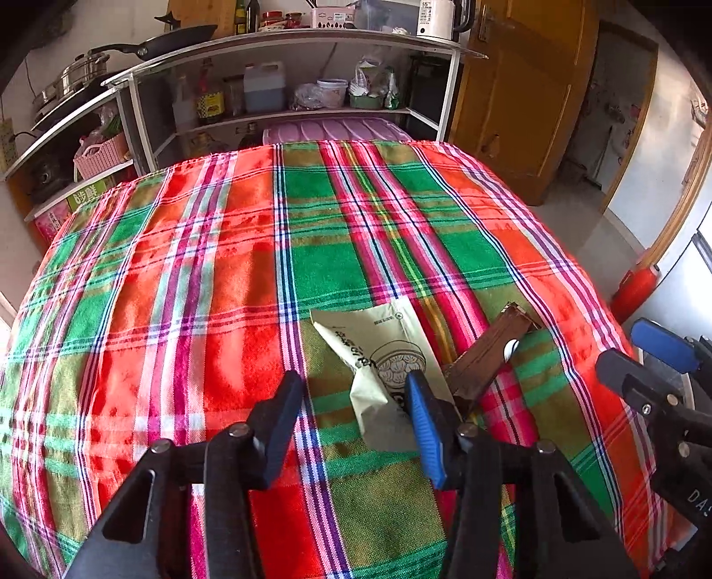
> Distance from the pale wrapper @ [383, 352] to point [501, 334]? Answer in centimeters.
6.3 centimeters
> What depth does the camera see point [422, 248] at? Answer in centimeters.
18.2 centimeters
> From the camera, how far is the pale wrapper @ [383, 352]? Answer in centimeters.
12.3 centimeters
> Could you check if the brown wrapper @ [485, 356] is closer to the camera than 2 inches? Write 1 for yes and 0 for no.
0
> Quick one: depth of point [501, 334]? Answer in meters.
0.126 meters
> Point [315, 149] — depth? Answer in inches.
10.5 inches
